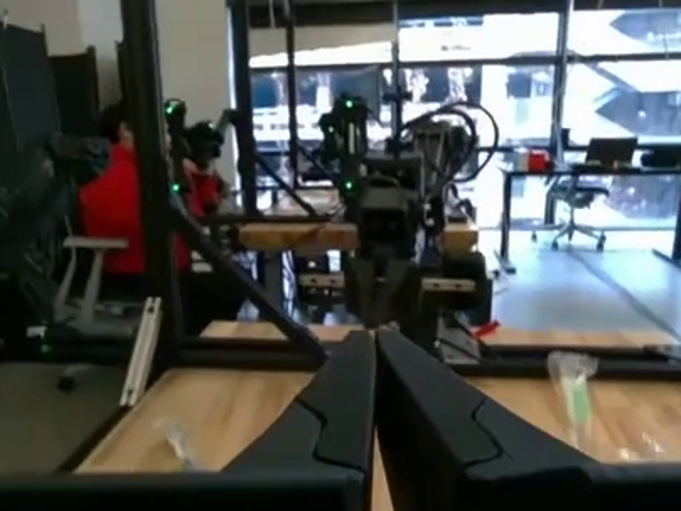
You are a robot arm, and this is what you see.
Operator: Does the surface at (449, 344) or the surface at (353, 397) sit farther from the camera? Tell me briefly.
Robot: Probably the surface at (449, 344).
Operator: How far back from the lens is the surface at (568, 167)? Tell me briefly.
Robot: Somewhere near 4.1 meters.
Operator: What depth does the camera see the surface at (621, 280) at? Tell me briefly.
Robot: The depth is 3.6 meters.
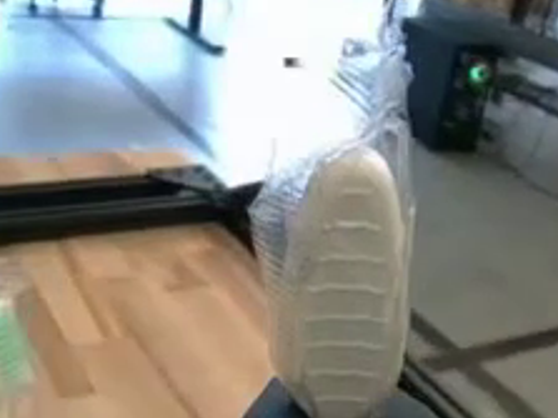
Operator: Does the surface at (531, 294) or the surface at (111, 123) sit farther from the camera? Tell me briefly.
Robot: Probably the surface at (111, 123).
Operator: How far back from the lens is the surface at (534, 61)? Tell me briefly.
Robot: Somewhere near 3.3 meters.
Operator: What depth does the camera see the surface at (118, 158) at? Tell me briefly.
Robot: The depth is 0.8 meters.
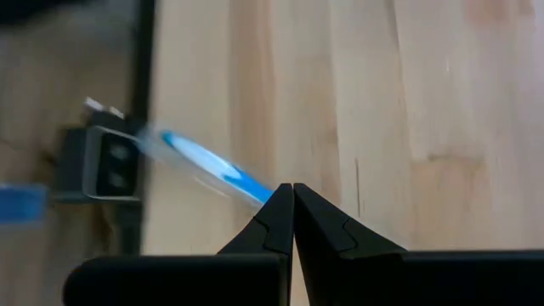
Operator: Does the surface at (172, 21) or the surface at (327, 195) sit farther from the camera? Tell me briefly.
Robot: Probably the surface at (172, 21).
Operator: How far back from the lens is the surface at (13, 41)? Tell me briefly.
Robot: Somewhere near 0.3 meters.
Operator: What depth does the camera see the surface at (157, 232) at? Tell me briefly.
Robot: The depth is 0.2 meters.
